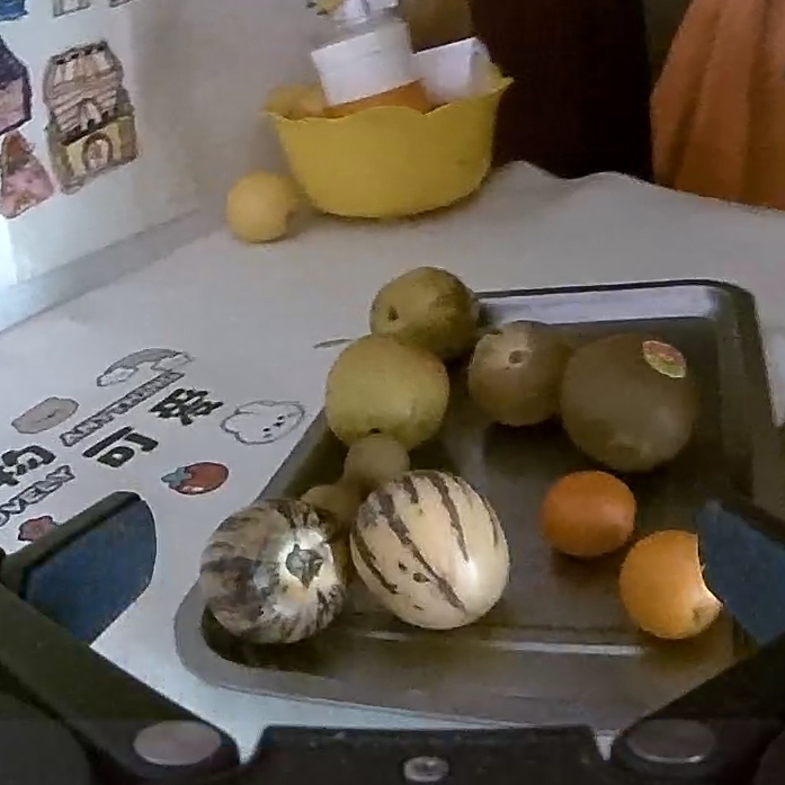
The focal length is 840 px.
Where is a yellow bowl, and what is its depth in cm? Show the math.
Position in the image: (389, 159)
Edges: (291, 172), (492, 139)
Size in the image = √((492 − 291)² + (172 − 139)²) = 204 px
Real size ≈ 16.2 cm
Distance from the camera = focal length × real size / size in the image = 840 × 16.2 / 204 = 66.7 cm
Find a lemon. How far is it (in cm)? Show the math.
Position in the image: (262, 205)
Edges: (225, 207), (299, 207)
Size in the image = 299 − 225 = 74 px
Real size ≈ 5.9 cm
Distance from the camera = focal length × real size / size in the image = 840 × 5.9 / 74 = 67.0 cm
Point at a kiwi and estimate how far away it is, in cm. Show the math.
Position in the image: (626, 387)
Edges: (561, 397), (697, 410)
Size in the image = √((697 − 561)² + (410 − 397)²) = 137 px
Real size ≈ 5.4 cm
Distance from the camera = focal length × real size / size in the image = 840 × 5.4 / 137 = 33.1 cm
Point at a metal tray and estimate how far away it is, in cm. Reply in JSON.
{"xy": [558, 657], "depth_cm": 24.4}
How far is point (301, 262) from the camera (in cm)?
61.1
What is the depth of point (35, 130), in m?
0.54
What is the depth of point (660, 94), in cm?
88.4
